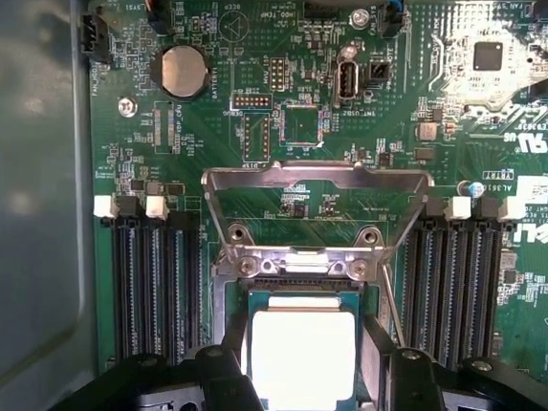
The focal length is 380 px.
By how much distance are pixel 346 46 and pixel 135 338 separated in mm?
152

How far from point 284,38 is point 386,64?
0.042 m

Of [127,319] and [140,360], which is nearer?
[140,360]

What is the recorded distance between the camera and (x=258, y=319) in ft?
0.459

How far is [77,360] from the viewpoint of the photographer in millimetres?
154

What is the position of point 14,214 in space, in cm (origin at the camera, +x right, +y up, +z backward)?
(-8.3, -0.3, -11.8)

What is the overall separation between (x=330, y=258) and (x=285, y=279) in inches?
0.81

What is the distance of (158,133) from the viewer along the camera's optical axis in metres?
0.157

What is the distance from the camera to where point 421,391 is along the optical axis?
0.280ft

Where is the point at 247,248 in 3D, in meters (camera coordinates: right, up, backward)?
(-0.011, -0.017, -0.150)

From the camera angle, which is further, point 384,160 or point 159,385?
point 384,160

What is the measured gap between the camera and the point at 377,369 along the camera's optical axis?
114 millimetres

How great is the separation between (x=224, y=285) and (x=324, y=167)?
0.084m

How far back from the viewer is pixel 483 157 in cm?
15.4

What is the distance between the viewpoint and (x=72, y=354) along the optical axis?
0.150 meters

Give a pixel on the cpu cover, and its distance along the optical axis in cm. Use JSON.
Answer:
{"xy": [281, 175], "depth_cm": 9.9}

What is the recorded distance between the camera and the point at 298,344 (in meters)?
0.138

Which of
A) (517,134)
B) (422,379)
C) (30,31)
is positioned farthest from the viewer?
(517,134)
